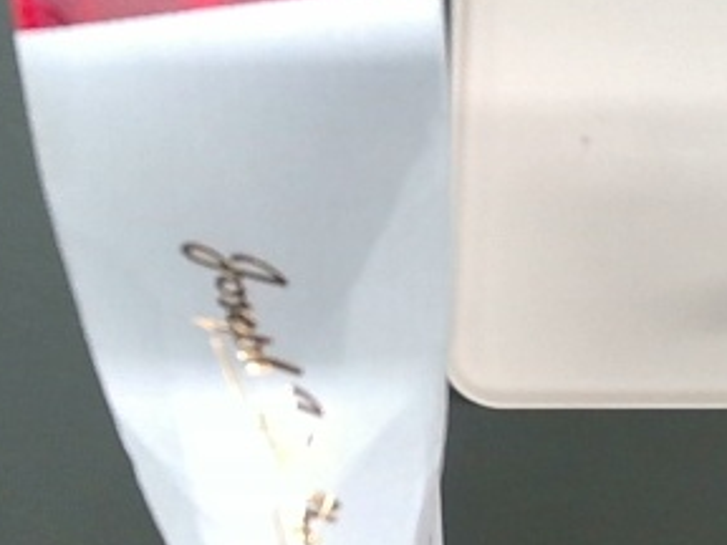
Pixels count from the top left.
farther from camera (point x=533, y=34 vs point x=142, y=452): Point x=533, y=34.
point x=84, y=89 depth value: 9.5 cm.
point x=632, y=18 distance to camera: 46.2 cm.
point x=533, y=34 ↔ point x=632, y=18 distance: 4.8 cm.
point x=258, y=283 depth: 9.7 cm.
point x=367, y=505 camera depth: 10.1 cm.
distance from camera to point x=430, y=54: 9.4 cm.
